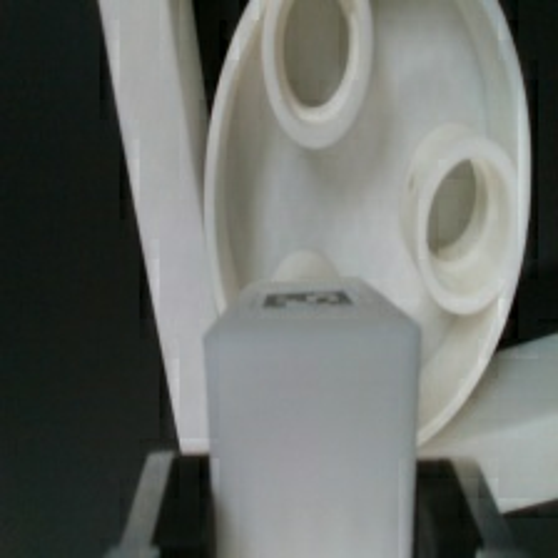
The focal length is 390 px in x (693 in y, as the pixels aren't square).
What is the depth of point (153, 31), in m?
0.12
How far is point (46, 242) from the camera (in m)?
0.16
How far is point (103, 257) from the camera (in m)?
0.16
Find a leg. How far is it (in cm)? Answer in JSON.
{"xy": [312, 437], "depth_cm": 7.3}
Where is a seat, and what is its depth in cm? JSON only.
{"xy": [305, 205], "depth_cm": 14.7}
